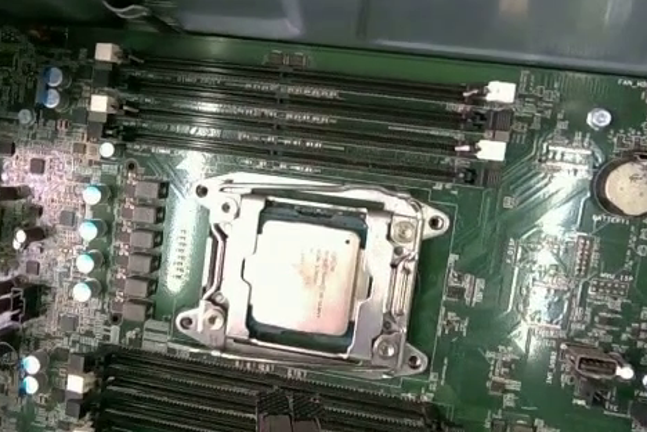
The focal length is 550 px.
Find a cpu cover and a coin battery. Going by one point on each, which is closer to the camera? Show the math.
Cpu cover: pixel (224, 266), depth: about 22.2 cm
Coin battery: pixel (632, 183), depth: about 19.5 cm
Depths: 19.5 < 22.2
Closer to the camera: coin battery
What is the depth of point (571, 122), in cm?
20.3
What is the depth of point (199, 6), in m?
0.200
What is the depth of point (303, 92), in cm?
21.6
